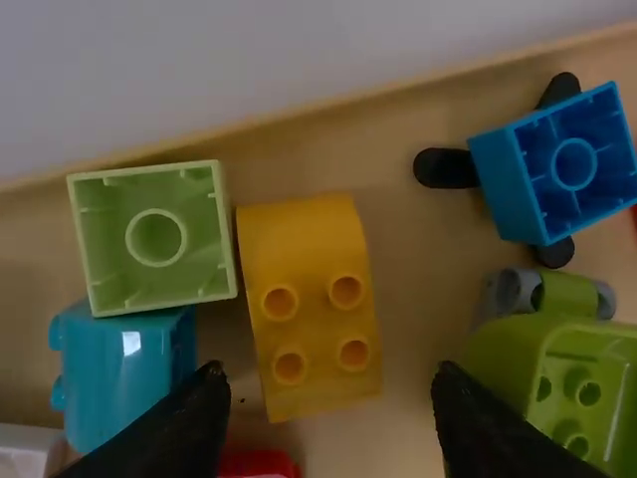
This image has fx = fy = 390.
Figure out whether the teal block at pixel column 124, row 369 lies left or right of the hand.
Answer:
left
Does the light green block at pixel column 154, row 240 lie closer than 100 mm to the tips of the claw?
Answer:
yes
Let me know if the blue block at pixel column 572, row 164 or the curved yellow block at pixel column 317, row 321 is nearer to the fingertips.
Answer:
the curved yellow block
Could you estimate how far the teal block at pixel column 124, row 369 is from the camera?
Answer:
85 mm
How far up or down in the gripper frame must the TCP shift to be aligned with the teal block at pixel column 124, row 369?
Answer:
up by 10 mm
